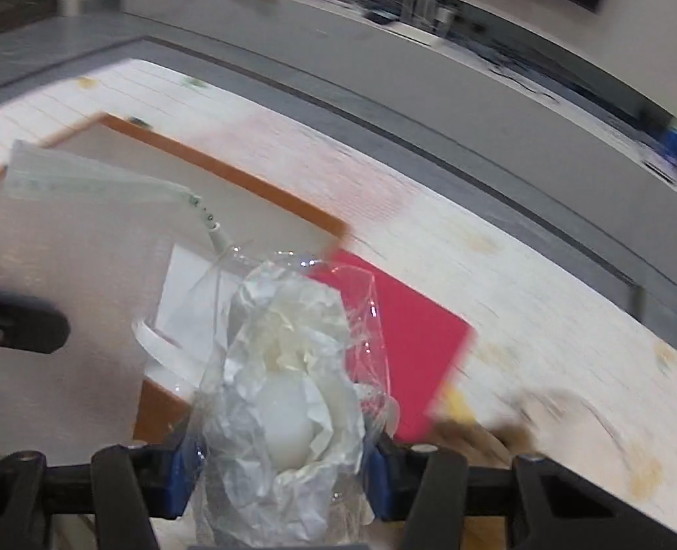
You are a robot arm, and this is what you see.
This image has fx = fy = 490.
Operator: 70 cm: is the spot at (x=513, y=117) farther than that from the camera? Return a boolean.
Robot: True
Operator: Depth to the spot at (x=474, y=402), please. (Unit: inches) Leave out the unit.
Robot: 17.7
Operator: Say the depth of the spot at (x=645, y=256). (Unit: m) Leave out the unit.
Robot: 1.562
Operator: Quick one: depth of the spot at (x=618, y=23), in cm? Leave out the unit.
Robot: 141.1
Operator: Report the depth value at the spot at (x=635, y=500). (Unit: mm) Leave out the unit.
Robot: 402
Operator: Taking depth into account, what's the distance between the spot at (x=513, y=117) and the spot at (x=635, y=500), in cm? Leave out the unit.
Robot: 147.9
